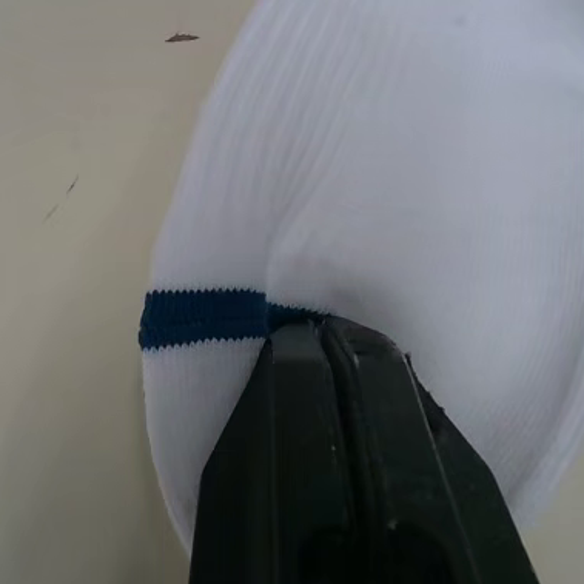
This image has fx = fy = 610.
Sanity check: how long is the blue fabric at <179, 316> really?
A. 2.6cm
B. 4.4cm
A
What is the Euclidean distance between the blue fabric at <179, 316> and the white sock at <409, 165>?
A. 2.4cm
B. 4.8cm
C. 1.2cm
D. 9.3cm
B
